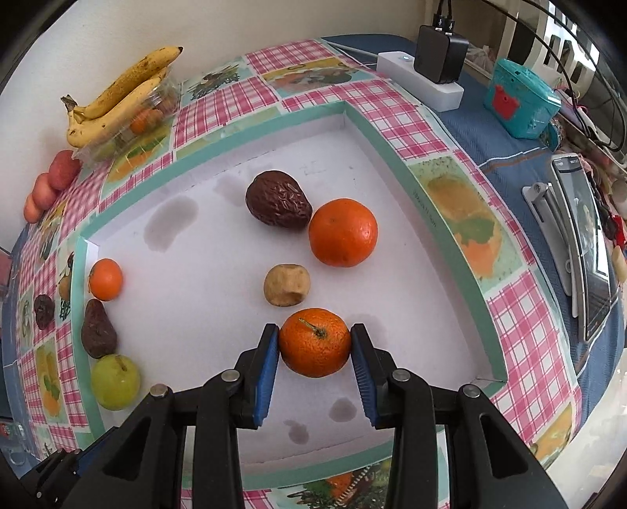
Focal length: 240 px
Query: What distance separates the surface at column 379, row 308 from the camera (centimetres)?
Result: About 13.8 centimetres.
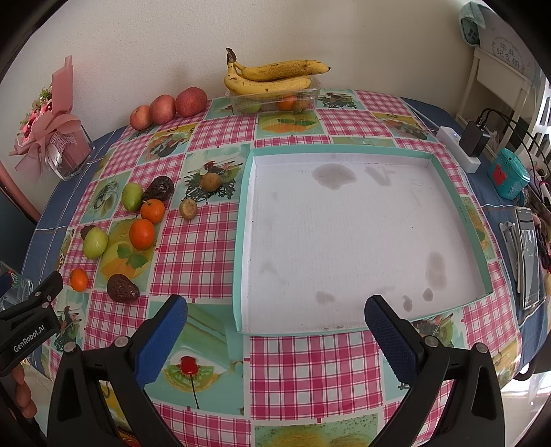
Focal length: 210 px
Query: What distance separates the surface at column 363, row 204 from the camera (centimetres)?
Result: About 24.6 centimetres.
